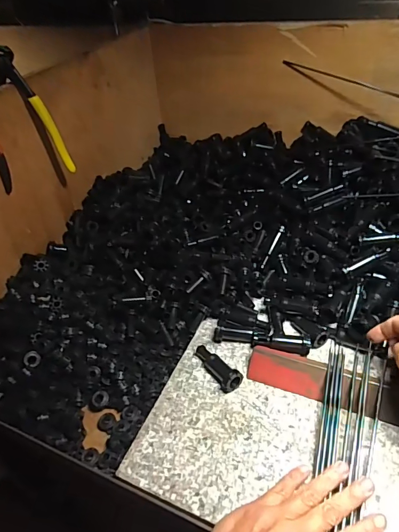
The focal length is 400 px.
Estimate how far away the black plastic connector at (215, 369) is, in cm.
45.9
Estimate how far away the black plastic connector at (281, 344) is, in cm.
46.8
